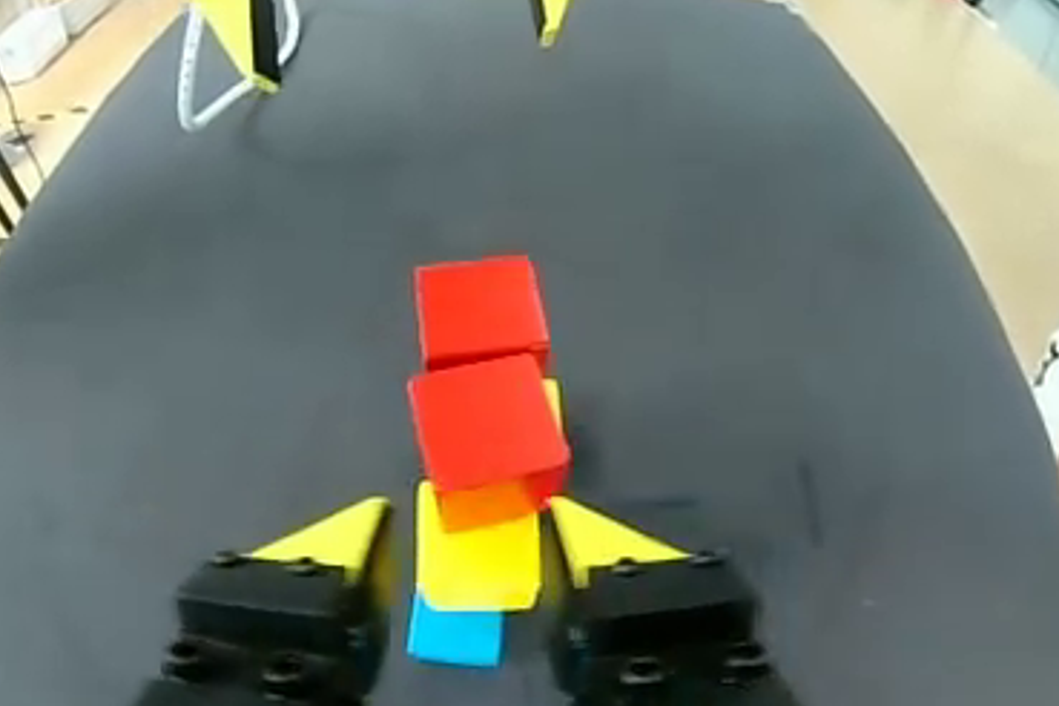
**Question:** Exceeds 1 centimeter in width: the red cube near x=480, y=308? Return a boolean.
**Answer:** True

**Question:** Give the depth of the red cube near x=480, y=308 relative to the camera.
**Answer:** 15.1 centimeters.

